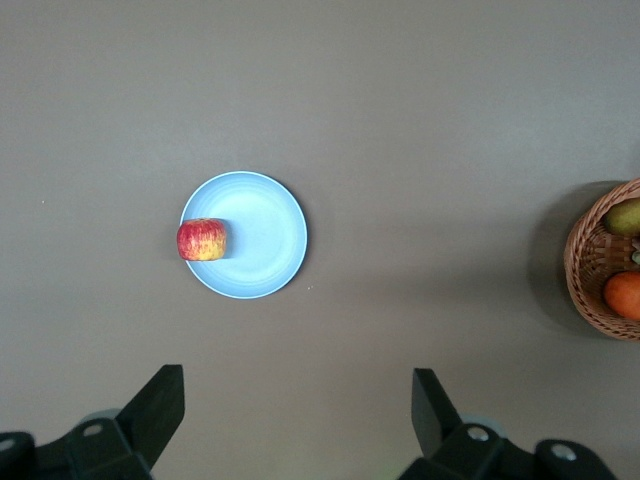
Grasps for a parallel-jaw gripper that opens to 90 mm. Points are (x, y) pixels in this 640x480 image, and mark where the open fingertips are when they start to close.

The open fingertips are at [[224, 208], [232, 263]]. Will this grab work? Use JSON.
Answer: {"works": false, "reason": "slips"}

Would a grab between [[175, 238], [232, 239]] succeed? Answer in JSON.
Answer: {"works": true}

